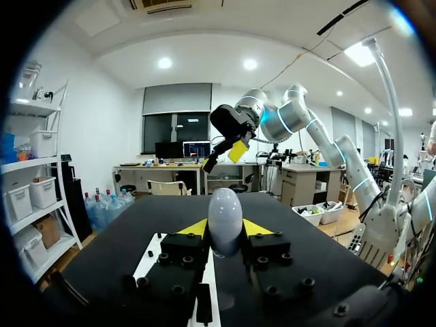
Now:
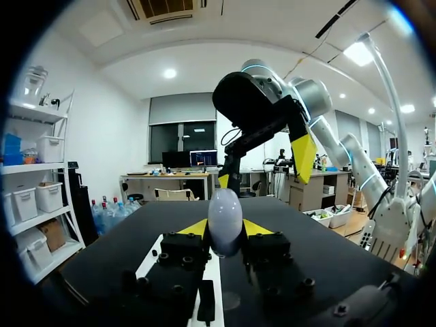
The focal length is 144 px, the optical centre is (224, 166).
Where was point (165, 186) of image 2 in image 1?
[157, 177]
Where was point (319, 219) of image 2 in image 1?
[311, 215]
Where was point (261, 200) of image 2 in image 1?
[255, 196]
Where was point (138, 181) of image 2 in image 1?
[131, 172]
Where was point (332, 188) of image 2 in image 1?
[324, 184]
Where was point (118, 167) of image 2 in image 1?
[111, 158]
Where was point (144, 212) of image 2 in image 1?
[140, 208]
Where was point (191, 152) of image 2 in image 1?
[184, 143]
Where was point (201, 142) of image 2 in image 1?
[194, 133]
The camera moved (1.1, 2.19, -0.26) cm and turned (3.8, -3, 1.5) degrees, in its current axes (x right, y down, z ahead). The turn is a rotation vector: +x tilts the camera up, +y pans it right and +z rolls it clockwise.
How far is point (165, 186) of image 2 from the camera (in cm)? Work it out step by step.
In image 1: (157, 177)
Lens distortion: too large to triangulate
Estimated depth ≈ 285.1 cm
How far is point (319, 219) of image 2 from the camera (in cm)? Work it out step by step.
In image 1: (311, 215)
Lens distortion: too large to triangulate
Estimated depth ≈ 127.7 cm
